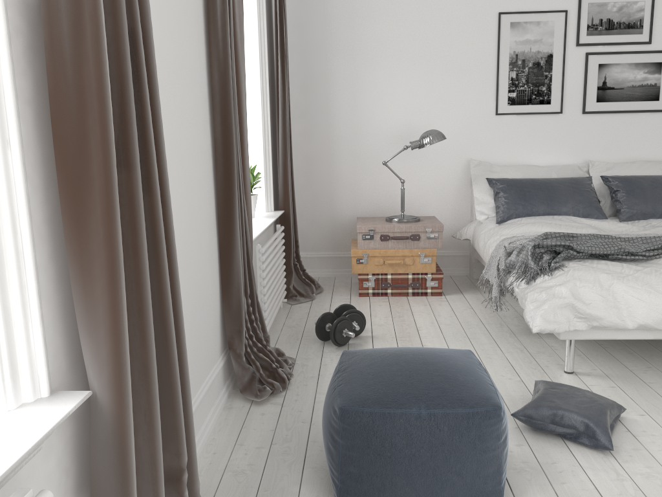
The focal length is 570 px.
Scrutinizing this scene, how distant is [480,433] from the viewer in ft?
5.71

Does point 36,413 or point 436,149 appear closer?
point 36,413

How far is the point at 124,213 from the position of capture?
4.07 feet

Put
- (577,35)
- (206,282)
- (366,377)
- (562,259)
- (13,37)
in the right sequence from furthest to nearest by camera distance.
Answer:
(577,35) > (562,259) > (206,282) > (366,377) > (13,37)

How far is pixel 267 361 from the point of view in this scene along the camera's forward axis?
278 centimetres

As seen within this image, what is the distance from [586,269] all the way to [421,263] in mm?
1590

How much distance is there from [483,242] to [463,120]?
123cm

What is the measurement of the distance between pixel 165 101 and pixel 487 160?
3.50 m

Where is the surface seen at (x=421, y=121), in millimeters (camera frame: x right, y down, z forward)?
(760, -1066, 4834)

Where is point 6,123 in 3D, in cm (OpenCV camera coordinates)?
(-60, -23, 106)

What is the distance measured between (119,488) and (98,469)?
0.20 ft

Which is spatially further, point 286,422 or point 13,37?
point 286,422

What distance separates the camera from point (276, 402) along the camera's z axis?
2637 mm

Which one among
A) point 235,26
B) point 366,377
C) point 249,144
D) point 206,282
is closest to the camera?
point 366,377

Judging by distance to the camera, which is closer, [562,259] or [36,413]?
[36,413]

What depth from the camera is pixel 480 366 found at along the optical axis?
206 centimetres

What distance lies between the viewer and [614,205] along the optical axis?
437cm

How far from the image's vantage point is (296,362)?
312 cm

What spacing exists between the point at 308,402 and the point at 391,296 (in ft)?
6.17

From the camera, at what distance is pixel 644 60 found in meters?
4.66

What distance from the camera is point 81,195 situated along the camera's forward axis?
1.12m

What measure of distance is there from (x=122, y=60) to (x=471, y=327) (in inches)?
115

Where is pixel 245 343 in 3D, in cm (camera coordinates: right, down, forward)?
(-40, 45, 272)
